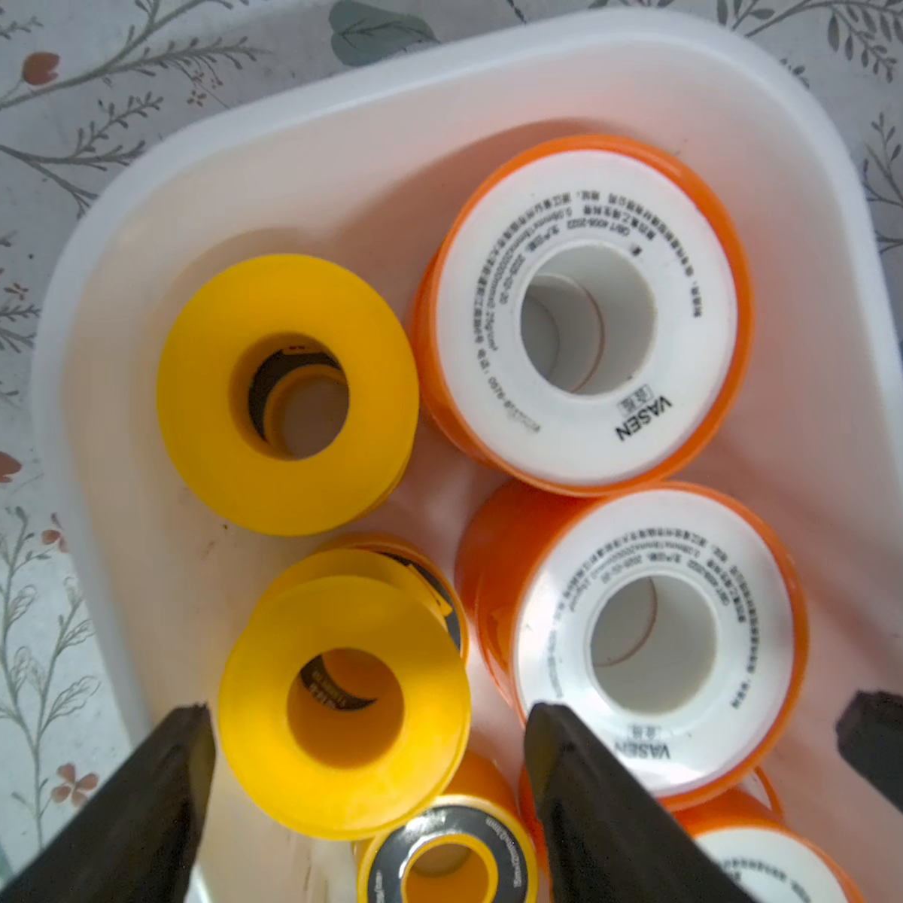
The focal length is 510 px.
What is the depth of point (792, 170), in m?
0.102
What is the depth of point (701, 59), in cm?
9.9
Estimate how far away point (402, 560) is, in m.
0.131
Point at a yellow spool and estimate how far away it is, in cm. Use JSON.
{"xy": [345, 788], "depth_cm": 10.7}
